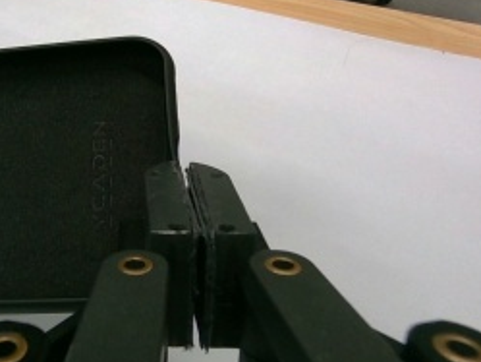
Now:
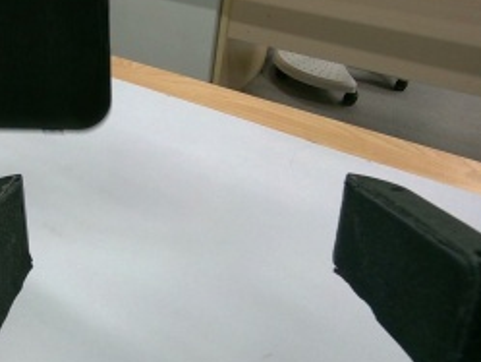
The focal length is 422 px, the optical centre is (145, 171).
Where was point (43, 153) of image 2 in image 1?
hidden
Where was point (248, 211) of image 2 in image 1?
[297, 126]
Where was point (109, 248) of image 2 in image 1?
hidden
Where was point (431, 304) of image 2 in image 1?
on the gripper
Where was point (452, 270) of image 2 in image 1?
on the gripper
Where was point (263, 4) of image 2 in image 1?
out of view
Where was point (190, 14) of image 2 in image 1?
out of view
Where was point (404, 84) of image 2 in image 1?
out of view
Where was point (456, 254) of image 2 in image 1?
on the gripper
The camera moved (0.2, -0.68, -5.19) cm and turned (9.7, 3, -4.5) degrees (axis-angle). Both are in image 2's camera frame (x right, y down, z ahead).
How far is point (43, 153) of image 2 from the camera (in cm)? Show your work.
Match in image 1: hidden, so can't triangulate
Depth: about 35.1 cm
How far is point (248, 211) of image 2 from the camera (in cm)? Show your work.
Match in image 1: (297, 126)
Lens distortion: small
With the camera's turn undone = (297, 126) rotated by (-9.7, -3, 4.5) degrees = (272, 209)
Parallax in x = 272 - 248 = 24 px
Pixels from centre = 272 - 145 = 127 px
Depth = (focal length * move right - pixels from centre * move ahead) / parallax = (422 * 0.2 - 127 * (-5.19)) / 24 = (84.4 - (-659.13)) / 24 = 743.53 / 24 = 31.0 cm
